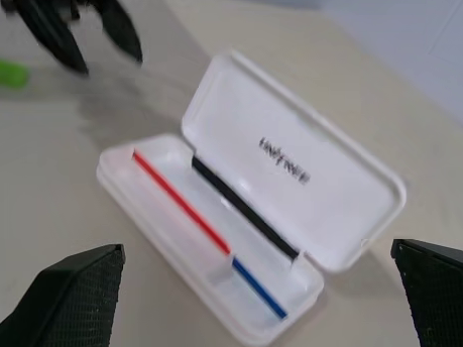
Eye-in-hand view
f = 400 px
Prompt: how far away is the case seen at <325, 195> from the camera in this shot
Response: 30.8 cm.

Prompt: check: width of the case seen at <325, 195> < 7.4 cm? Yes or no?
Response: No.

